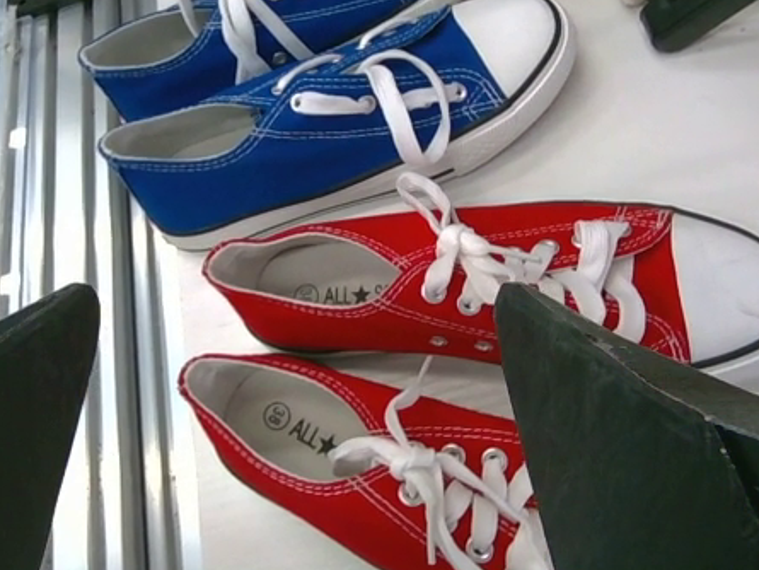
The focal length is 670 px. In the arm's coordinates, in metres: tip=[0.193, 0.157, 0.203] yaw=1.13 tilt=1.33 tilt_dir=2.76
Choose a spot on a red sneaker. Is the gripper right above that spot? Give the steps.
Red sneaker: pixel (422, 490)
Spot straight below the gripper: (377, 410)
Error right in the picture ~ 0.017 m
Error up in the picture ~ -0.032 m
Picture right, in the arm's axes = (cos(yaw), sin(yaw)) = (cos(1.13), sin(1.13)) = (0.427, 0.904)
Picture up, in the arm's axes = (-sin(yaw), cos(yaw)) = (-0.904, 0.427)
Move = error right * picture right + error up * picture up = 0.017 * (0.427, 0.904) + (-0.032) * (-0.904, 0.427) = (0.036, 0.002) m
New position = tip + move = (0.193, 0.157) + (0.036, 0.002) = (0.229, 0.159) m
Distance to move = sqrt(0.036**2 + 0.002**2) = 0.036 m
Lined up (within 0.02 m)? 0.036 >= 0.02, so no
